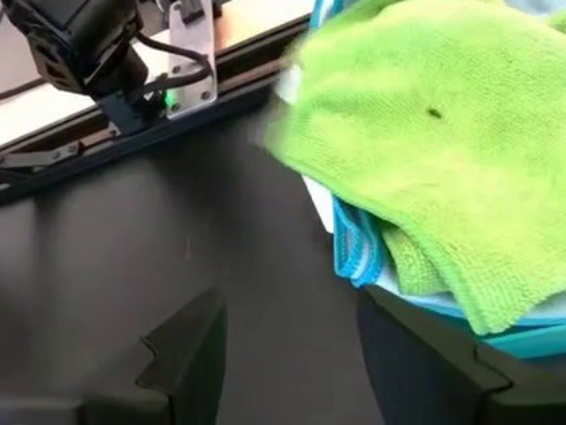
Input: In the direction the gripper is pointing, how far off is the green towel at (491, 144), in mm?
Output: Something like 111mm.
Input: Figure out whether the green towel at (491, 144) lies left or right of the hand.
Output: From what I can see, right.
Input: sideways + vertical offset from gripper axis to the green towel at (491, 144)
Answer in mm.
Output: It's 104mm right and 21mm up in the gripper's frame.
